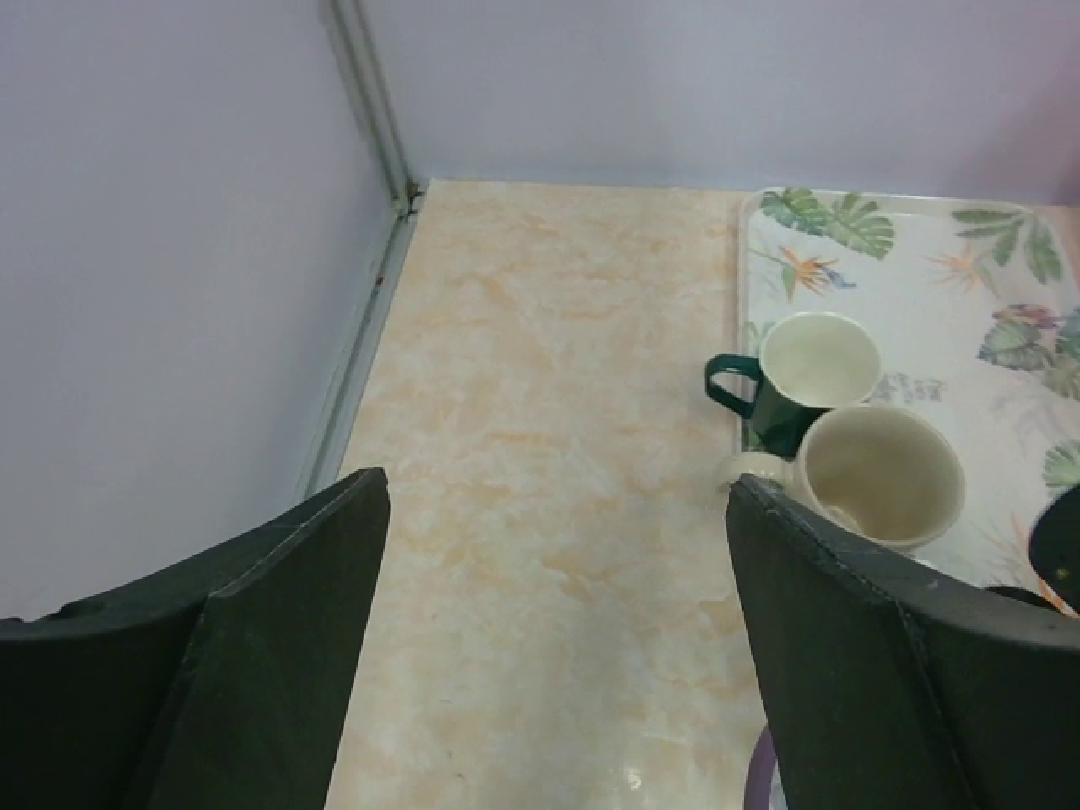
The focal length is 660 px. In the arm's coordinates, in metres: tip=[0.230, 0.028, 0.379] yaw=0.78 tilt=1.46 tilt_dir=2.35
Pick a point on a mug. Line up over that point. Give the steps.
Mug: pixel (815, 363)
Where the gripper would land: (581, 727)
Offset right in the picture ≈ 0.174 m
Offset up in the picture ≈ 0.219 m
Picture right, in the arm's axes = (cos(yaw), sin(yaw)) = (cos(0.78), sin(0.78)) = (0.711, 0.703)
Picture up, in the arm's axes = (-sin(yaw), cos(yaw)) = (-0.703, 0.711)
Move = offset right · picture right + offset up · picture up = 0.174 · (0.711, 0.703) + 0.219 · (-0.703, 0.711) = (-0.030, 0.278) m
Target = tip + move = (0.230, 0.028) + (-0.030, 0.278) = (0.200, 0.306) m
Length of the move = √((-0.030)² + 0.278²) = 0.280 m
Lined up before the move (within 0.02 m)? 0.280 ≥ 0.02, so no
